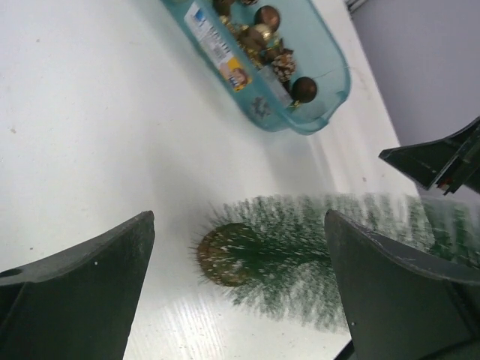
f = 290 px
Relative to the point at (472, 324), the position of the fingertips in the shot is higher.
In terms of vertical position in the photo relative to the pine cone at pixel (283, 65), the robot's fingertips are further down.
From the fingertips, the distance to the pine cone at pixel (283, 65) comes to 17 inches.
